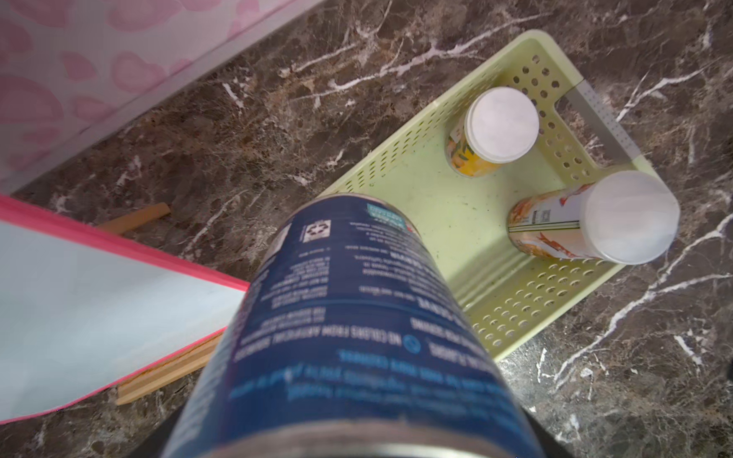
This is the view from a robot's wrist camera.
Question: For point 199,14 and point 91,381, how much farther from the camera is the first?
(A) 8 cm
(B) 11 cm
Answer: A

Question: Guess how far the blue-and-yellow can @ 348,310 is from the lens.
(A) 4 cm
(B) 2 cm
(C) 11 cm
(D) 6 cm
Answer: D

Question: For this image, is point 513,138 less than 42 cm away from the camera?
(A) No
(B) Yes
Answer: B

